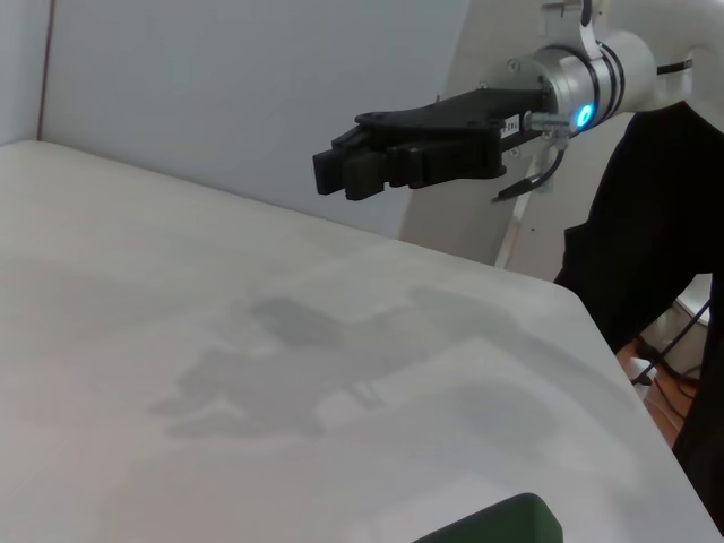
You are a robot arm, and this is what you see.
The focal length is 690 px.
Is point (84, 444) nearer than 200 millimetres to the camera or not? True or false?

false

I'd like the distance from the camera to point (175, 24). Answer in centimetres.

Somewhere near 68.3 centimetres.

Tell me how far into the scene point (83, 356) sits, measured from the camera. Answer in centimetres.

The depth is 38.1 centimetres.

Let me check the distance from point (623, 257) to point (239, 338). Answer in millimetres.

Approximately 807 millimetres.

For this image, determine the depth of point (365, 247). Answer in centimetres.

Estimated at 68.8 centimetres.

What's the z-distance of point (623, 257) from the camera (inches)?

Point (623, 257) sits about 42.4 inches away.

